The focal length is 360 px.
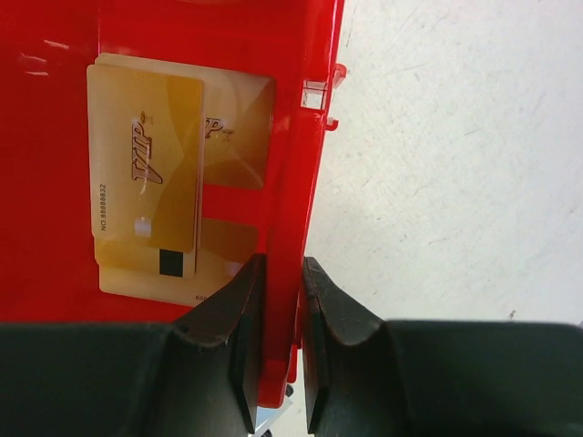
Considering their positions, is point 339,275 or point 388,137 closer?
point 388,137

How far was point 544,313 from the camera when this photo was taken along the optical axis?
0.480 meters

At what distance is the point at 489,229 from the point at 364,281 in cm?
15.3

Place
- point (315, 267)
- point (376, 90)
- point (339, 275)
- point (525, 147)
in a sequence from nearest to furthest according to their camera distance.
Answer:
point (315, 267), point (376, 90), point (339, 275), point (525, 147)

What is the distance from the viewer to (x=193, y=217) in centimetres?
18.0

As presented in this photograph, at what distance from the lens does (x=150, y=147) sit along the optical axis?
169 millimetres

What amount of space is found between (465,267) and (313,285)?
31.3cm

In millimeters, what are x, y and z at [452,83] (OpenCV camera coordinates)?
(125, -103, 273)

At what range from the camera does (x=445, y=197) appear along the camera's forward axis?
12.38 inches

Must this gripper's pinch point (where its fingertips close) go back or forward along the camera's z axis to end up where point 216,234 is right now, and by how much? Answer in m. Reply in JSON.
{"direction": "forward", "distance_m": 0.034}

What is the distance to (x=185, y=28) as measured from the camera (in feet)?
0.527

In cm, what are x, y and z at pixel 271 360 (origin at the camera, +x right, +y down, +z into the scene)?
(-0.6, 4.7, 11.7)

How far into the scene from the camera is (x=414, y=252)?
0.322 m

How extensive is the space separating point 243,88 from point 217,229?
70mm

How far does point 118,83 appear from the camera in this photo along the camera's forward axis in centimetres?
16.0

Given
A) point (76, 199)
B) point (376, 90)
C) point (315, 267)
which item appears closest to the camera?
point (315, 267)

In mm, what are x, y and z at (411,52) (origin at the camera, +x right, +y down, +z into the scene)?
(85, -115, 248)

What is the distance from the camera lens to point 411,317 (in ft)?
1.158

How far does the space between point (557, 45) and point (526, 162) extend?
104mm

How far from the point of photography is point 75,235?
0.170 metres

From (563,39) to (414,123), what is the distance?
0.170m

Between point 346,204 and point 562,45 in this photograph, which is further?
point 562,45

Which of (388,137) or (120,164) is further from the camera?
(388,137)

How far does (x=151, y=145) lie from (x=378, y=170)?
16.7 centimetres

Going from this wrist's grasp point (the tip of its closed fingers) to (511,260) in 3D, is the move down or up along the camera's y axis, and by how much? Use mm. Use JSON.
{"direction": "down", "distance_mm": 30}

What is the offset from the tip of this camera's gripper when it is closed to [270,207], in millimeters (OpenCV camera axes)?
(-7, -24, 30)

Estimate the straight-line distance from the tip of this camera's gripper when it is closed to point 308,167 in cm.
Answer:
5.8
